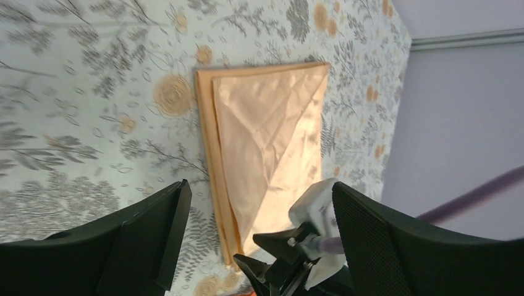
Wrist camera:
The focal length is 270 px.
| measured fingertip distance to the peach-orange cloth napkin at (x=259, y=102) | 19.5 cm |
